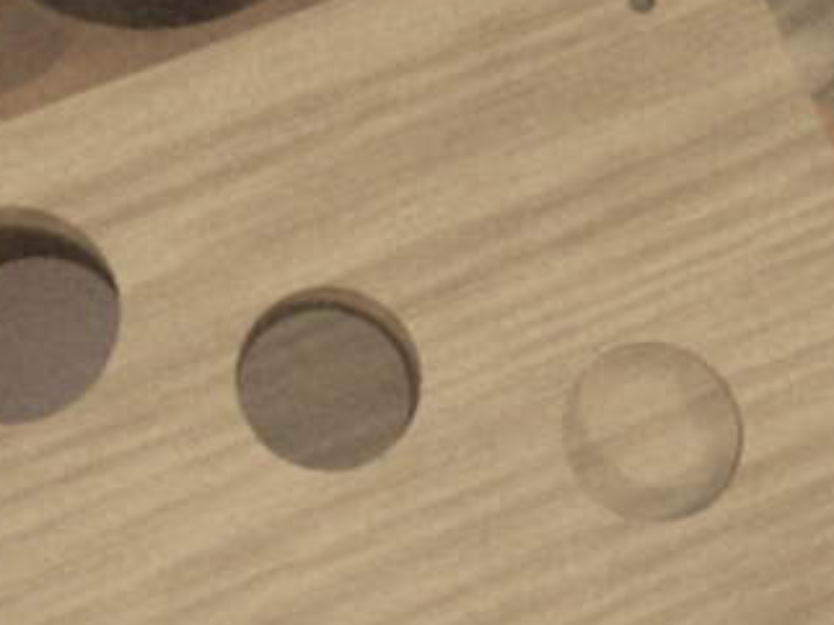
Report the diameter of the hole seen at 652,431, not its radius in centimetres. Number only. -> 3
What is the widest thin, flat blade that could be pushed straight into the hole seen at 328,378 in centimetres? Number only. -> 3
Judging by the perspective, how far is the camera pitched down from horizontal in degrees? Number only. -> 79
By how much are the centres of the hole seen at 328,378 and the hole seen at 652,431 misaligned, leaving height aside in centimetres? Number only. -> 6
